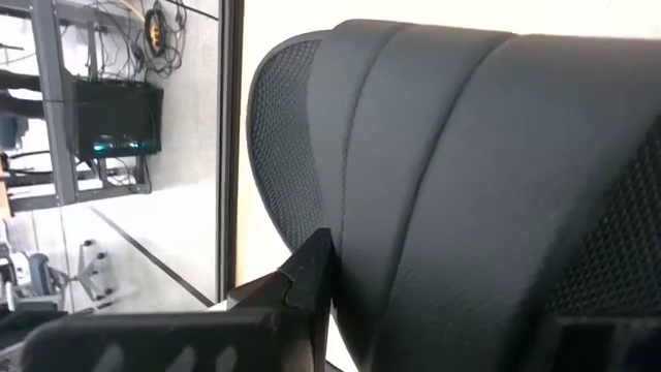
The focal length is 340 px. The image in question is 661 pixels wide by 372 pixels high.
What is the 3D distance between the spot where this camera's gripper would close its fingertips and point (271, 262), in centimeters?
32.1

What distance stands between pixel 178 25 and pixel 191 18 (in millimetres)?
143

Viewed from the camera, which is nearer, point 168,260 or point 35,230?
point 168,260

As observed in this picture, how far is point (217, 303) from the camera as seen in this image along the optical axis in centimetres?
46.6

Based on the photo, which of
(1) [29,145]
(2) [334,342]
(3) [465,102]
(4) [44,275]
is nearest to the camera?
(3) [465,102]

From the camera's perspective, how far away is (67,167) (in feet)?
6.859

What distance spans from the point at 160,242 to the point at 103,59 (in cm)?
134.0

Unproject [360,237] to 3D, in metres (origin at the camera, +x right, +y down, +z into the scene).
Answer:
(0.007, 0.012, 0.084)

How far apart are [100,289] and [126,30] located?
266.4 centimetres

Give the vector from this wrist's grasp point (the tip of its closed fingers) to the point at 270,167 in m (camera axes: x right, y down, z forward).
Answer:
(-0.032, -0.026, 0.004)

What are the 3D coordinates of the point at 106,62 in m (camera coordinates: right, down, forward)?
(-1.545, -0.865, 2.256)

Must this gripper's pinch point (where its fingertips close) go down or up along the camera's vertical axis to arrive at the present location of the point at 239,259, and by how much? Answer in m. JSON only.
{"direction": "down", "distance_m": 0.076}

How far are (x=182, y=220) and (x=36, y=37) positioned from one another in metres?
1.312

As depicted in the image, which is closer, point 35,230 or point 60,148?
point 60,148

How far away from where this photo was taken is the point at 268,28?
0.355 metres

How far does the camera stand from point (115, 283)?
10.771 feet

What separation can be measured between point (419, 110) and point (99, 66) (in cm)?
280.6

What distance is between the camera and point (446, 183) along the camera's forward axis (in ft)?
0.220

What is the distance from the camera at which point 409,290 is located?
0.075m

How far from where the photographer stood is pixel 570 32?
20.0 cm

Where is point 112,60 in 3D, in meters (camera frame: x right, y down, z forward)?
(-1.512, -0.880, 2.260)

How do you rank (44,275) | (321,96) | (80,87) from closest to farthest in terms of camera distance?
(321,96)
(80,87)
(44,275)

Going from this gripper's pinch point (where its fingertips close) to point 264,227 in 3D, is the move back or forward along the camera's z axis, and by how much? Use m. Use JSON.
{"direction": "forward", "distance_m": 0.298}

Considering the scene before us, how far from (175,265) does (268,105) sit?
266.1 cm

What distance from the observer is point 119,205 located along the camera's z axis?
2917 millimetres

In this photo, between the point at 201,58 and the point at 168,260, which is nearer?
the point at 201,58

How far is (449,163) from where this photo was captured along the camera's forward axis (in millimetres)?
66
